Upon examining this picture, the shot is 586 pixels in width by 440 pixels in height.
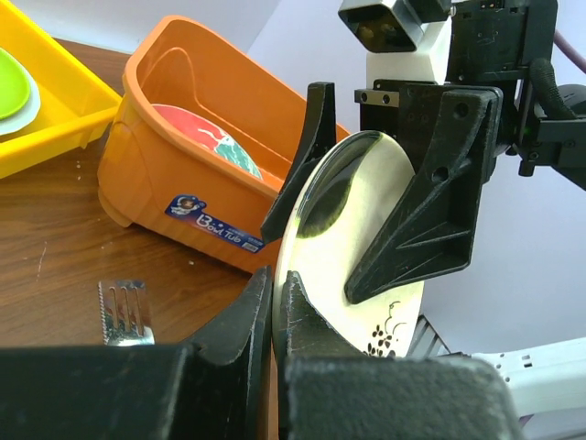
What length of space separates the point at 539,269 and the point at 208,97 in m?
0.633

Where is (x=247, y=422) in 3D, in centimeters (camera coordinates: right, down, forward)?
(-0.9, 3.4, 6.1)

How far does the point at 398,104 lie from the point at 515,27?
0.098 metres

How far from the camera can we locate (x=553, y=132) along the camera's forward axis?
24.3 centimetres

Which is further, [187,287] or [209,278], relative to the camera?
[209,278]

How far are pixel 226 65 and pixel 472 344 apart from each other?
0.678 m

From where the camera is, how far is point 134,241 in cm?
41.6

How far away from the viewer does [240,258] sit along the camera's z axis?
0.452 metres

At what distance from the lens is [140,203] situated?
38.0 cm

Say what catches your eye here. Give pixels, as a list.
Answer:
- red-rimmed plate (205,142)

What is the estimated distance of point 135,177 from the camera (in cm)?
35.8

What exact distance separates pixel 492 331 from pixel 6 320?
73.6cm

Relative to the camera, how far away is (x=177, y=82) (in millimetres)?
522

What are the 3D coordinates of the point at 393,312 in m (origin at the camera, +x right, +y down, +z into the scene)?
(0.061, 0.057, 0.230)

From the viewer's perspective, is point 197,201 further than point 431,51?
Yes

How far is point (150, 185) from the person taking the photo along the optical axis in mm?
361

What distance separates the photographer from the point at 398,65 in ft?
0.751

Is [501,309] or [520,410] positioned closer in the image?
[520,410]
